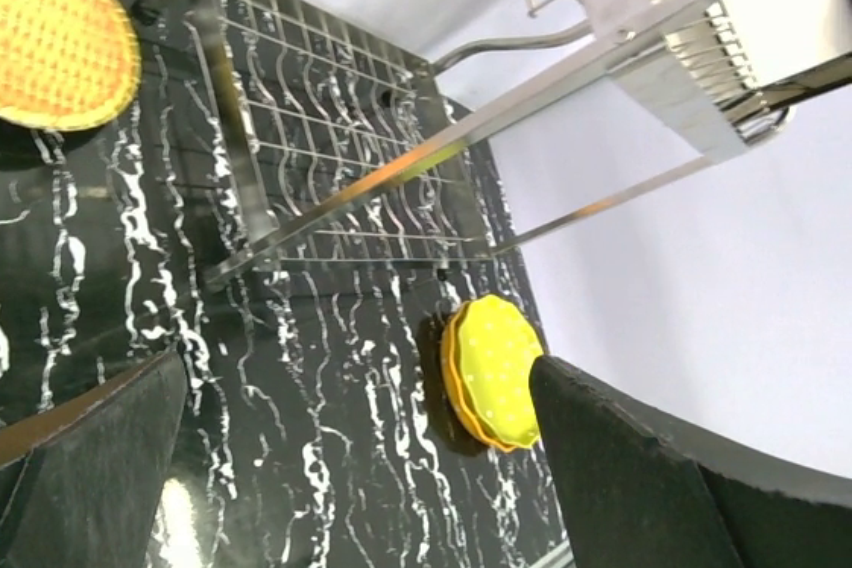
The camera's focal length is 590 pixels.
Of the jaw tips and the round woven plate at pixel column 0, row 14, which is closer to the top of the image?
The round woven plate at pixel column 0, row 14
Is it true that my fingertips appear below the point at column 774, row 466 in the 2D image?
No
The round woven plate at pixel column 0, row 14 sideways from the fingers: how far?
Left by 25.4 cm
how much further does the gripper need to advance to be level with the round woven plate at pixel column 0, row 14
Around 32.0 cm
